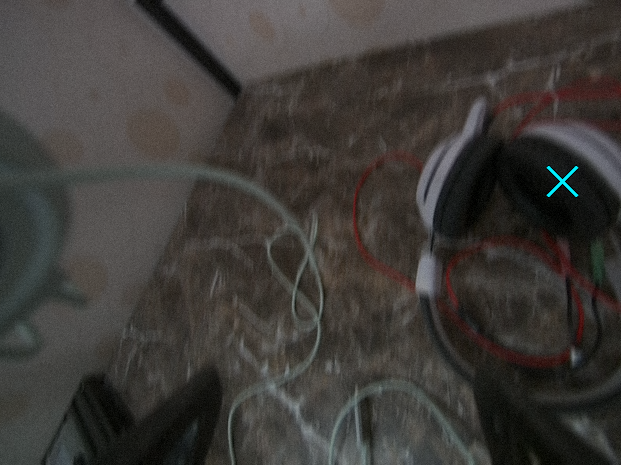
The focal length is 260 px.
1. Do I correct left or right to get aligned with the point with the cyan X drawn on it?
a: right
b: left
a: right
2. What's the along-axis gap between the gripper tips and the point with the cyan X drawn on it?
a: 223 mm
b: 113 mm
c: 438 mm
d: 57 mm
b: 113 mm
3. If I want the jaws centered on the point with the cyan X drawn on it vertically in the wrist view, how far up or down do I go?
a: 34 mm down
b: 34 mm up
b: 34 mm up
